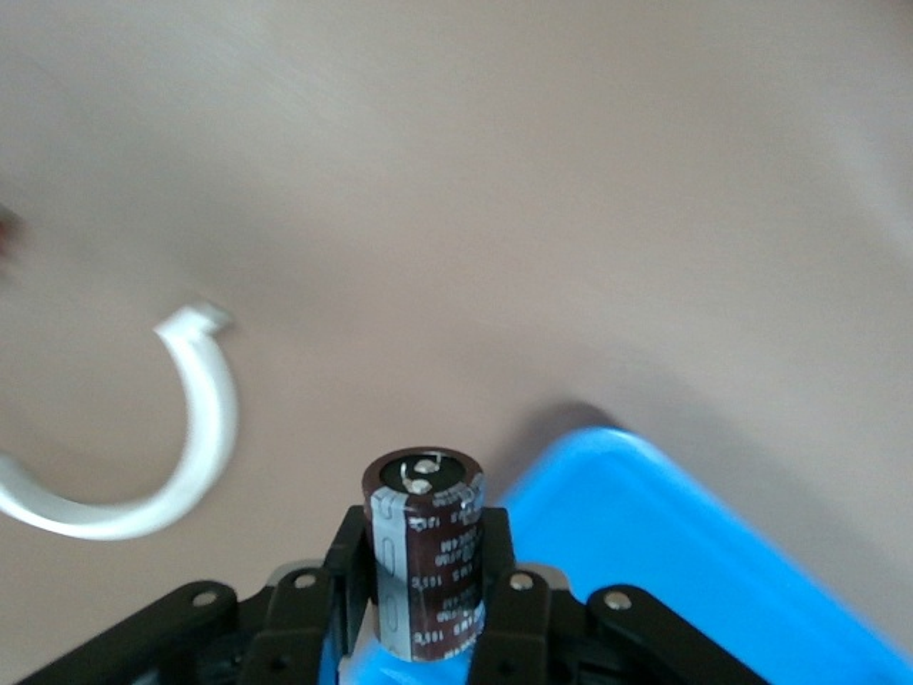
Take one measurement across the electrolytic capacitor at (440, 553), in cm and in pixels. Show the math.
Physical size ≈ 2.5 cm
Edge pixels: (374, 556), (479, 552)
Size in the image = √((479 − 374)² + (556 − 552)²) = 105 px
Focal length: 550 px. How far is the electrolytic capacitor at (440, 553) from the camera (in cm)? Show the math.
Distance = focal length × physical size ÷ size in the image = 550 × 2.5 ÷ 105 = 13.1 cm
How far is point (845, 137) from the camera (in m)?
0.313
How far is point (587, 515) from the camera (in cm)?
35.7
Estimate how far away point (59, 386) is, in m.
0.342
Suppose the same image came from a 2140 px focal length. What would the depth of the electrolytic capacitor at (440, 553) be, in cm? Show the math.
Distance = focal length × physical size ÷ size in the image = 2140 × 2.5 ÷ 105 = 51.0 cm
